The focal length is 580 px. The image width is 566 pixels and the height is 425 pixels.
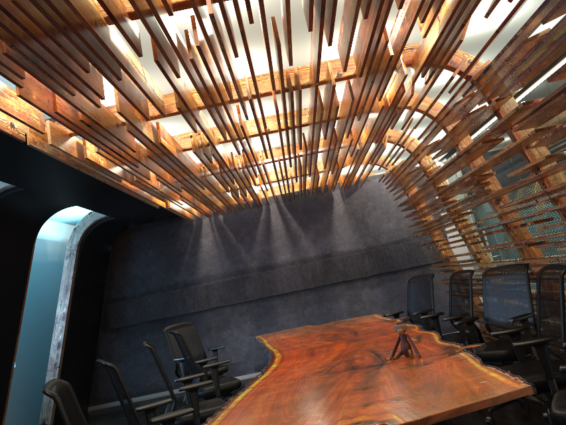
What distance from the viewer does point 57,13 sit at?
103 inches

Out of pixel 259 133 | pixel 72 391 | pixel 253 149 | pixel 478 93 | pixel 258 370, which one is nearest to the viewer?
pixel 72 391

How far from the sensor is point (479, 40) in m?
6.22

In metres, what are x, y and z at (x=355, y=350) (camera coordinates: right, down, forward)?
(0.63, 1.17, 5.33)

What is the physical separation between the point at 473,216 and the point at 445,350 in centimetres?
626

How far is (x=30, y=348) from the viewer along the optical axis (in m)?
10.2

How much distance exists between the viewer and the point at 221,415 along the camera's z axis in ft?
12.2

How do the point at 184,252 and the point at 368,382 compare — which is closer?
the point at 368,382

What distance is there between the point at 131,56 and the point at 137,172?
8.99ft

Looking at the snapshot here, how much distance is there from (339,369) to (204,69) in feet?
7.82

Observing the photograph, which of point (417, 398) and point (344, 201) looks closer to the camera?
point (417, 398)

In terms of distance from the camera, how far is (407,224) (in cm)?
1118

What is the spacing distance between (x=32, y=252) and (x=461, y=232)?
5771 mm

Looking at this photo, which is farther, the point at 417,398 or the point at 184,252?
the point at 184,252

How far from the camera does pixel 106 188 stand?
7.32m

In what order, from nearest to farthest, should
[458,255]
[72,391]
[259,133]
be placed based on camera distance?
[72,391] → [259,133] → [458,255]

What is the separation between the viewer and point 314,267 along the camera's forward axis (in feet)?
36.5

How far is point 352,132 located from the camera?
7140 mm

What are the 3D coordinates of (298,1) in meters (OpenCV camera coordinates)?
(0.13, -1.65, 4.41)

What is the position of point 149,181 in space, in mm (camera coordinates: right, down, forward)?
(-1610, -369, 7023)

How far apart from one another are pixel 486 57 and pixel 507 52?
301cm

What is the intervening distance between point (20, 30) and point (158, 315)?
8810 mm

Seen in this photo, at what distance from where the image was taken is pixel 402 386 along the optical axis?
348cm
